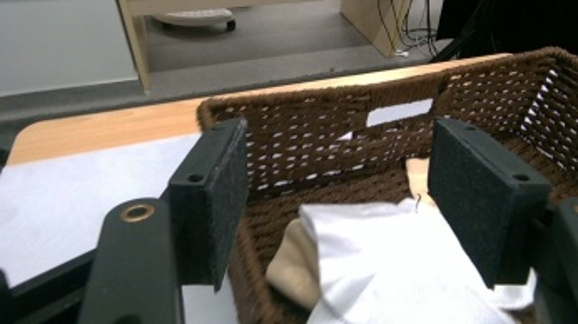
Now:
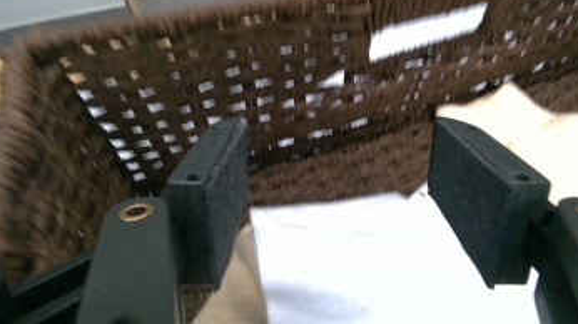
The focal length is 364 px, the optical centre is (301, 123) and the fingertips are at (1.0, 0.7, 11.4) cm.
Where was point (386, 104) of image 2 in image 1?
[375, 154]
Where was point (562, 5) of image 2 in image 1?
[476, 102]
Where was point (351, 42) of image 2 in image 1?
[357, 115]
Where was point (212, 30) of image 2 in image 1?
[290, 104]
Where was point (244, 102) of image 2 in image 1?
[296, 146]
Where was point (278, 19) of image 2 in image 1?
[322, 100]
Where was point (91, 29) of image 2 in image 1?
[236, 99]
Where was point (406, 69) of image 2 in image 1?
[388, 132]
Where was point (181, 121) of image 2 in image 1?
[259, 154]
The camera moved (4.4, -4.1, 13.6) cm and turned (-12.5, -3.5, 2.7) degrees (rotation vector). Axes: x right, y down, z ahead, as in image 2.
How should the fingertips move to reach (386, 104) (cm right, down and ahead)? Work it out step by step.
Same point in image 1: (375, 154)
Lens distortion: small
With the camera's turn undone = (375, 154) rotated by (12.5, 3.5, -2.7) degrees = (399, 70)
Parallax in y = 70 − 104 = -34 px
Pixels from centre = 70 − 123 = -53 px
Depth = (focal length × move down − pixels from centre × move ahead) ÷ parallax = (364 × (-4.1) − (-53) × 13.6) ÷ (-34) = (-1492.4 − (-720.8)) ÷ (-34) = -771.6 ÷ (-34) = 22.7 cm
Right of the camera = (x − centre x) × depth ÷ focal length = (386 − 301) × 22.7 ÷ 364 = 5.3 cm
Down from the camera = (y − centre y) × depth ÷ focal length = (104 − 123) × 22.7 ÷ 364 = -1.2 cm
From the fingertips = (right, down, depth) − fingertips = (5.3, -1.2, 22.7) − (1.0, 0.7, 11.4) = (4.3, -1.9, 11.3) cm
Between the fingers? no
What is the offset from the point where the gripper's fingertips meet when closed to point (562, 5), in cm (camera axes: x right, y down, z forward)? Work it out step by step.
Same point in image 1: (476, 102)
Lens distortion: small
With the camera's turn undone = (476, 102) rotated by (12.5, 3.5, -2.7) degrees = (509, 8)
Parallax in x = 509 − 562 = -53 px
Pixels from centre = 509 − 301 = 208 px
Depth = (focal length × move right − pixels from centre × move ahead) ÷ parallax = (364 × 4.4 − 208 × 13.6) ÷ (-53) = (1601.6 − 2828.8) ÷ (-53) = -1227.2 ÷ (-53) = 23.2 cm
Right of the camera ≈ 16.8 cm
Down from the camera ≈ -7.6 cm
From the fingertips = (right, down, depth) − fingertips = (16.8, -7.6, 23.2) − (1.0, 0.7, 11.4) = (15.8, -8.3, 11.8) cm
Between the fingers? no
